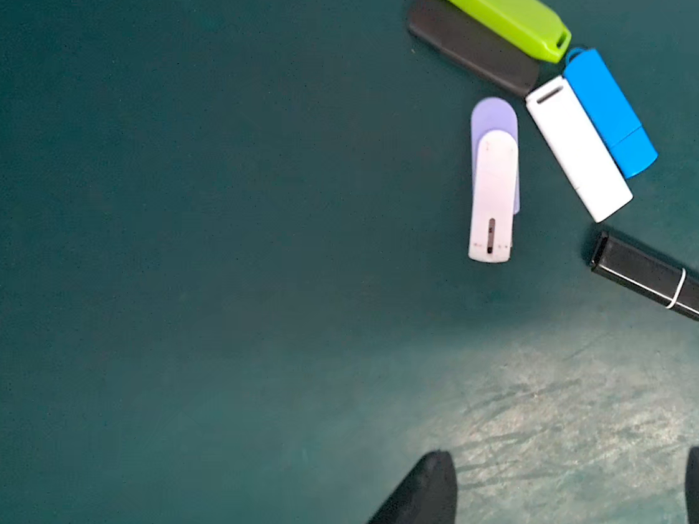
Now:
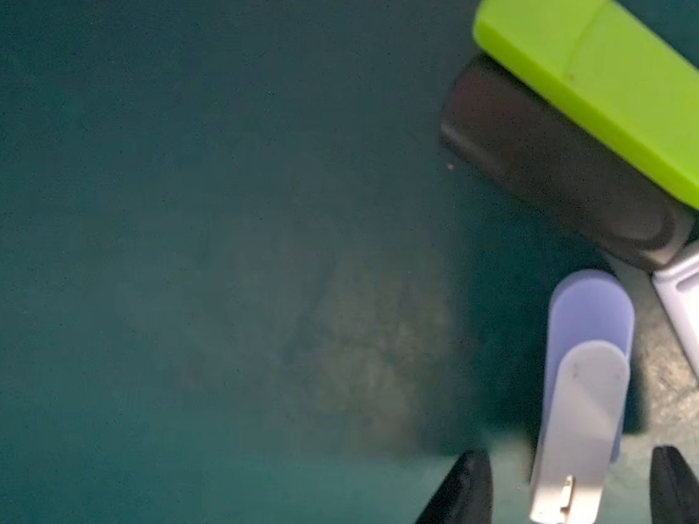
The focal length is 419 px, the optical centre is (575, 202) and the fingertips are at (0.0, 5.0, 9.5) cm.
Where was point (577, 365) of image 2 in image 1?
[488, 143]
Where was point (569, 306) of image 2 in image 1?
[480, 113]
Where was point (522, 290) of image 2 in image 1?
[457, 117]
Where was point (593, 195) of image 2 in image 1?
[487, 50]
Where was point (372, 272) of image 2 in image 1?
[373, 106]
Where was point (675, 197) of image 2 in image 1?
[526, 52]
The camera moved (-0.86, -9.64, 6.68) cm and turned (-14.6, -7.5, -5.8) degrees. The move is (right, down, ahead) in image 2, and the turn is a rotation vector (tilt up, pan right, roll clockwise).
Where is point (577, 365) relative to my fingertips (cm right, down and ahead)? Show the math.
Match in image 1: (488, 143)
Lens distortion: small
Corrected for the turn = (488, 143) rotated by (14.6, 7.5, 5.8) degrees = (552, 23)
Parallax in y = 23 - 365 = -342 px
Pixels from centre = 23 - 202 = -179 px
Depth = (focal length * move down - pixels from centre * move ahead) / parallax = (419 * (-9.64) - (-179) * 6.68) / (-342) = (-4039.16 - (-1195.72)) / (-342) = -2843.44 / (-342) = 8.3 cm
Right of the camera ≈ 0.1 cm
Down from the camera ≈ 3.0 cm
Offset = (right, down, depth) - fingertips = (0.1, 3.0, 8.3) - (0.0, 5.0, 9.5) = (0.1, -2.0, -1.2) cm
Would closing now pinch that exact spot? no
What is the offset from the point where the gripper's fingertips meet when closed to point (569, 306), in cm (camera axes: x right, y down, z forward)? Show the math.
Match in image 1: (480, 113)
Lens distortion: small
Corrected for the turn = (480, 113) rotated by (14.6, 7.5, 5.8) degrees = (546, -12)
Parallax in y = -12 - 306 = -318 px
Pixels from centre = -12 - 202 = -214 px
Depth = (focal length * move down - pixels from centre * move ahead) / parallax = (419 * (-9.64) - (-214) * 6.68) / (-318) = (-4039.16 - (-1429.52)) / (-318) = -2609.64 / (-318) = 8.2 cm
Right of the camera = (x - centre x) * depth / focal length = (569 - 575) * 8.2 / 419 = -0.1 cm
Down from the camera = (y - centre y) * depth / focal length = (306 - 202) * 8.2 / 419 = 2.0 cm
Offset = (right, down, depth) - fingertips = (-0.1, 2.0, 8.2) - (0.0, 5.0, 9.5) = (-0.1, -3.0, -1.3) cm
Would closing now pinch that exact spot? no
